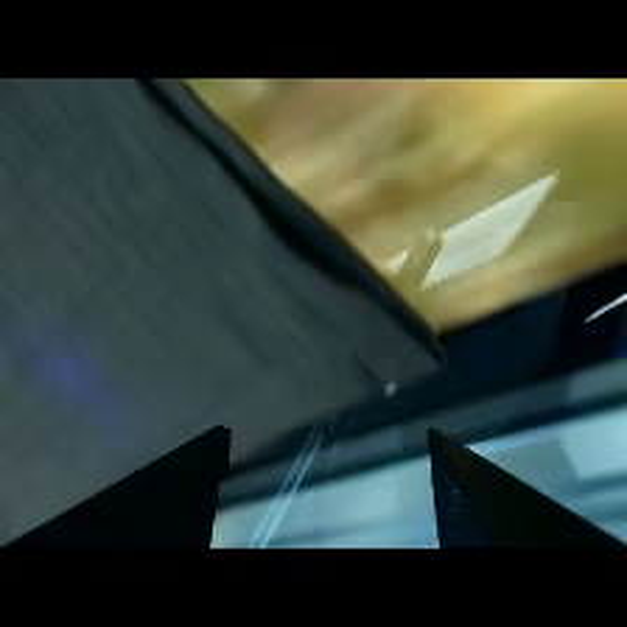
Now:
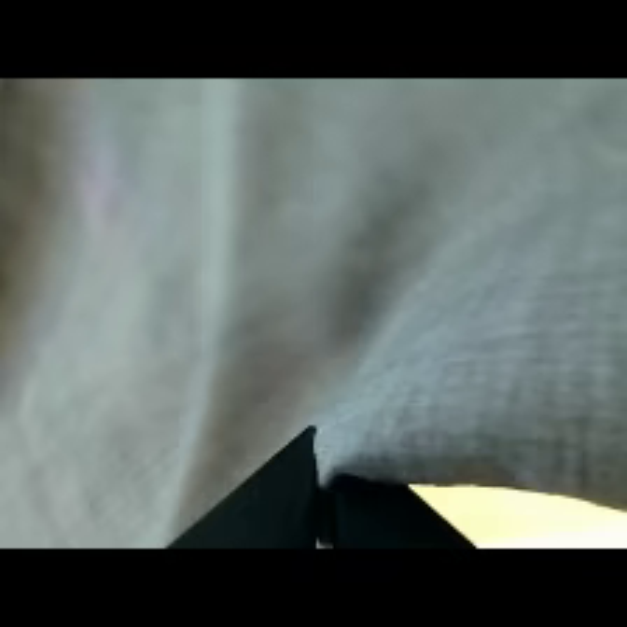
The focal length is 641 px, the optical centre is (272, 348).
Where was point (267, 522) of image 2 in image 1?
on the gripper
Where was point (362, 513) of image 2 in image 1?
on the gripper
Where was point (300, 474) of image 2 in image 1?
on the gripper
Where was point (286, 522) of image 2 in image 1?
on the gripper
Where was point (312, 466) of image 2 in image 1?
on the gripper
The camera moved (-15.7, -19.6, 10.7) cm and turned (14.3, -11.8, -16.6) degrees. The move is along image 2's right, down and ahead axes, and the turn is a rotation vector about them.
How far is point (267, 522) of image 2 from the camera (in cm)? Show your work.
In image 1: it moves with the camera, so can't triangulate
Depth by eye ≈ 11.1 cm
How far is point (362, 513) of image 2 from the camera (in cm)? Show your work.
In image 1: it moves with the camera, so can't triangulate
Depth by eye ≈ 11.7 cm
